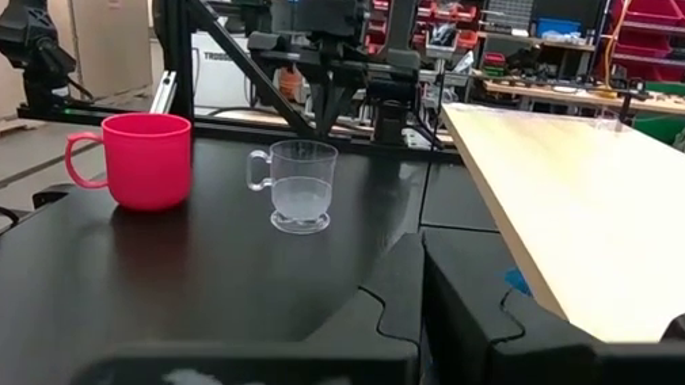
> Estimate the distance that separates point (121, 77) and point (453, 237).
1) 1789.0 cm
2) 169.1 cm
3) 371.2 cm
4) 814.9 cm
3)
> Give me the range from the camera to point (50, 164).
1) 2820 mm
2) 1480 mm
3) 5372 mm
1)
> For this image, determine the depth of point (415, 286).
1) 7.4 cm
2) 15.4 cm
1)
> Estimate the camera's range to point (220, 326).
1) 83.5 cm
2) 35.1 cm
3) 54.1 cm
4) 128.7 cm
2)
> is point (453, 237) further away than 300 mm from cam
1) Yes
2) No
1)
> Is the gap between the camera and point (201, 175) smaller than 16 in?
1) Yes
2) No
2)
